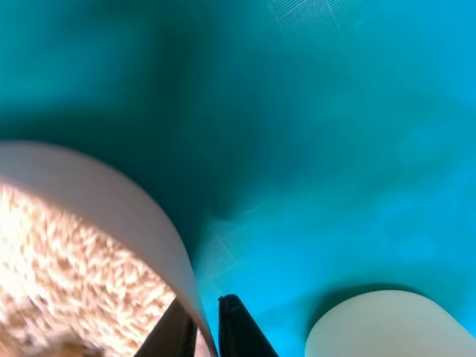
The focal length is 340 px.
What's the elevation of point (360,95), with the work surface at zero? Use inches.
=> 0.0 inches
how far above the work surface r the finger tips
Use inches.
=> 1.2 inches
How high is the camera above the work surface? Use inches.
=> 4.1 inches
